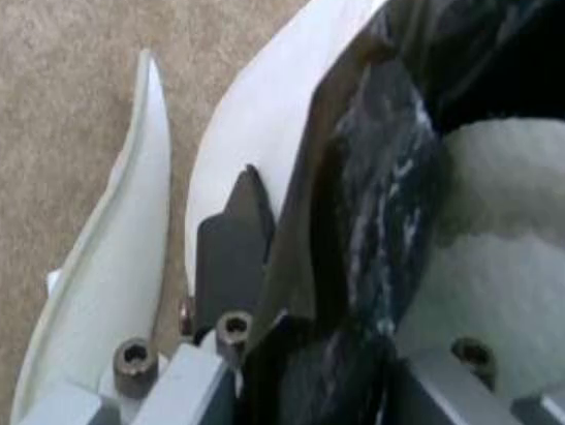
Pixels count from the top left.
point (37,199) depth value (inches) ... 14.0
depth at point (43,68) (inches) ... 15.8
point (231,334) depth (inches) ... 4.1
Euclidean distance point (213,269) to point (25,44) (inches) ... 14.2
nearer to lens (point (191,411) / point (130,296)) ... point (191,411)
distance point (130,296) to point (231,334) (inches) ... 8.8
